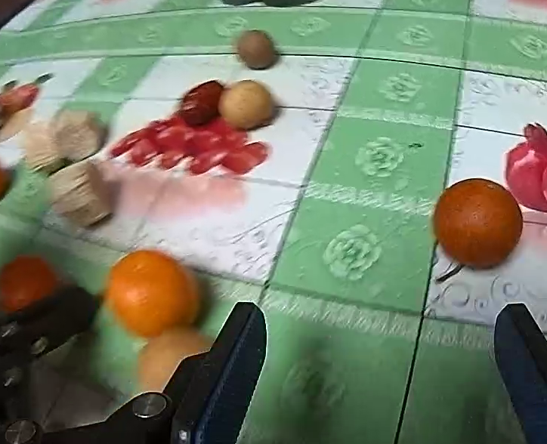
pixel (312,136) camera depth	21.4 cm
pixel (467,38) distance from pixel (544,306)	16.9 cm
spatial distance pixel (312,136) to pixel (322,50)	7.4 cm
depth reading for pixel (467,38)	23.6 cm
